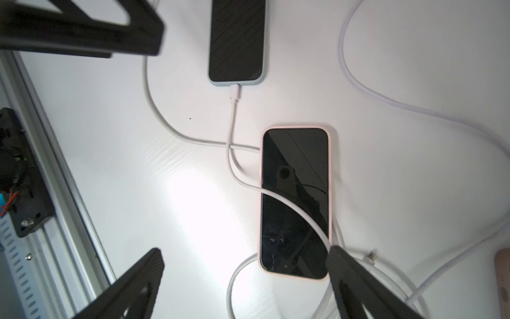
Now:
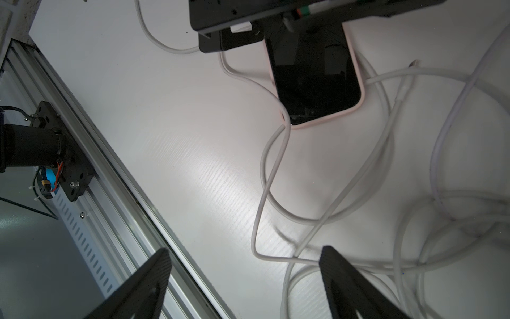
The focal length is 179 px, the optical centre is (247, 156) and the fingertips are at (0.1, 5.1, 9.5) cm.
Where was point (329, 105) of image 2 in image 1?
[300, 269]
